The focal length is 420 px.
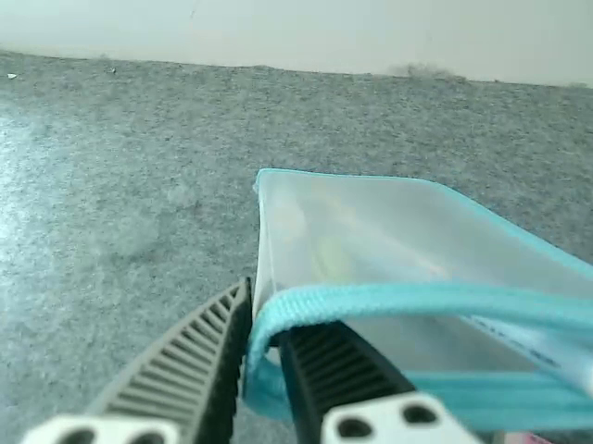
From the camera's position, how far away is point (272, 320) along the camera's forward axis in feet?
0.331

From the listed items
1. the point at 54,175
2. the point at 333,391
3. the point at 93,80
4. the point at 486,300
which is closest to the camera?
the point at 333,391

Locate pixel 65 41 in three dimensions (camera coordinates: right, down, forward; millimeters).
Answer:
(-242, -193, 442)

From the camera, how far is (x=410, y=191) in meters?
0.277

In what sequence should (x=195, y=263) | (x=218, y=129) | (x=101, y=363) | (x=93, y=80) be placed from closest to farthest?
(x=101, y=363) < (x=195, y=263) < (x=218, y=129) < (x=93, y=80)

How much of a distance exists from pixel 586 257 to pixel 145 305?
276mm

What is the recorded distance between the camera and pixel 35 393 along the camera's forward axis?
0.208 metres

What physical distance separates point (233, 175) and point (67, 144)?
14.5cm

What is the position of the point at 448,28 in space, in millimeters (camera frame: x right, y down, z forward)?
(142, -182, 390)

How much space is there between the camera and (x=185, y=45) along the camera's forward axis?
16.96 inches

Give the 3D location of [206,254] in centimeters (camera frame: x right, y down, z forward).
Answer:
(-5.8, 2.0, 27.0)

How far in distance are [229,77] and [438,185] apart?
23.8 cm

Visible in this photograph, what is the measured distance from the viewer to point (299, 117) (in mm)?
377

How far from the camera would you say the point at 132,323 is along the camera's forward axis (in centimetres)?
23.6

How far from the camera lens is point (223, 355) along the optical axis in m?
0.093

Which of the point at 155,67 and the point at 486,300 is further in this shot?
the point at 155,67

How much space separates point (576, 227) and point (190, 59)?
382mm

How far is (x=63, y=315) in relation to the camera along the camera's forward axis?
9.38 inches

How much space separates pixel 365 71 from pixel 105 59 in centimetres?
27.5

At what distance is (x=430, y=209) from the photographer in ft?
0.862

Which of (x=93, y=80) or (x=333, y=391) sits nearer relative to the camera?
(x=333, y=391)

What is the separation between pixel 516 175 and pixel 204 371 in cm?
31.1

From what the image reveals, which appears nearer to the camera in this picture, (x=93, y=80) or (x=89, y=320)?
(x=89, y=320)
